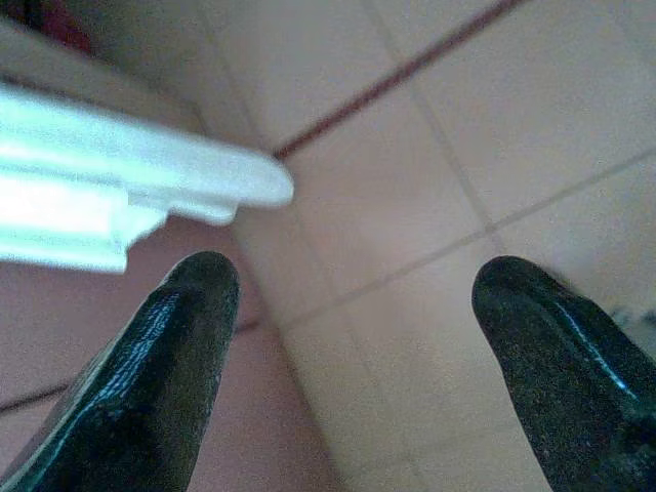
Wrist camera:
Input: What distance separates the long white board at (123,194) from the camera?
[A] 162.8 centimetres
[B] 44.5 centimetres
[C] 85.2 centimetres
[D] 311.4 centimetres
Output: B
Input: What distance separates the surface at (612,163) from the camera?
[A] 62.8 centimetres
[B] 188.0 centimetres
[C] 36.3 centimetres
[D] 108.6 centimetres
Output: A
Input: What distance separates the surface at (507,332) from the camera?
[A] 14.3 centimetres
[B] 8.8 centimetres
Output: B
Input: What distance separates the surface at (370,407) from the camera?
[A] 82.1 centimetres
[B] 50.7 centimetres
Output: A
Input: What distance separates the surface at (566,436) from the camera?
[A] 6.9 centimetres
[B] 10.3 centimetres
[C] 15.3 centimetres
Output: A
